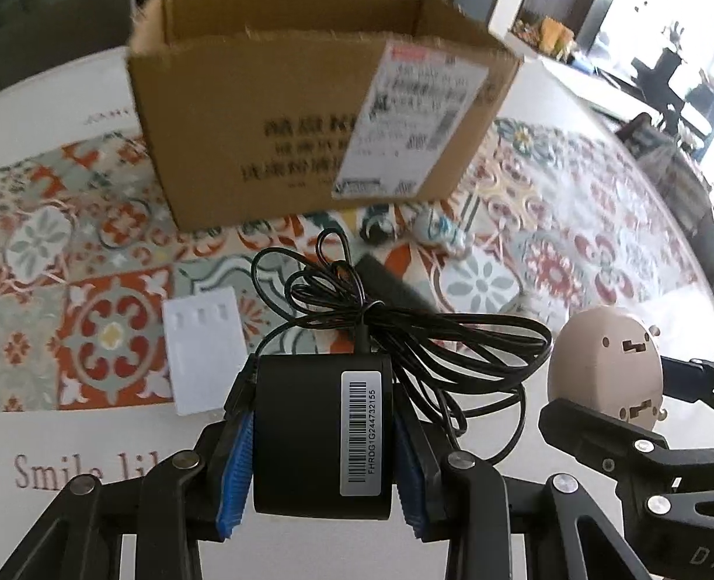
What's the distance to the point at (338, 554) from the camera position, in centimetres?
16.8 cm
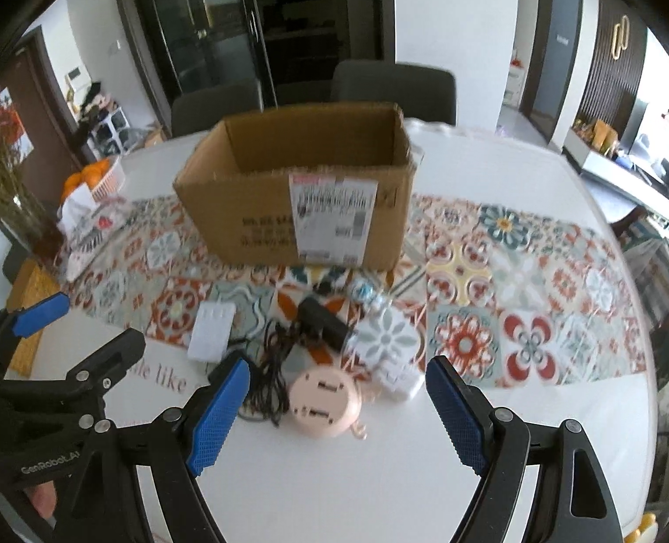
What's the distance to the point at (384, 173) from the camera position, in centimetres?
21.1 cm
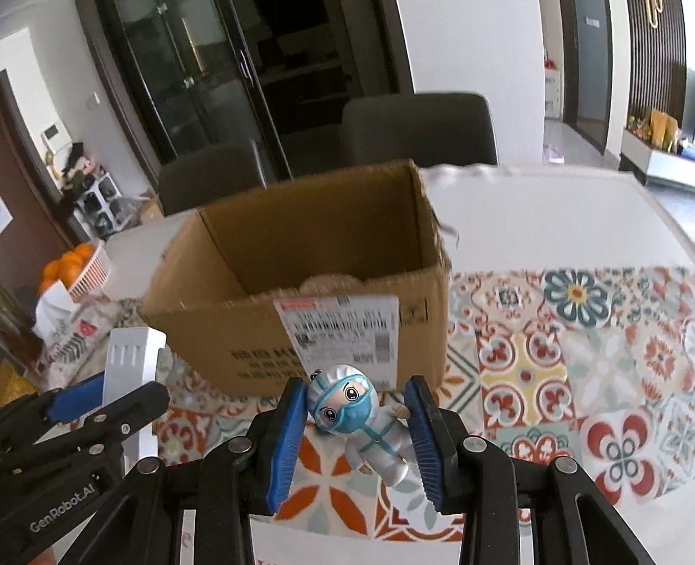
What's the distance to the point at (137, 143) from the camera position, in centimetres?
143.4 cm
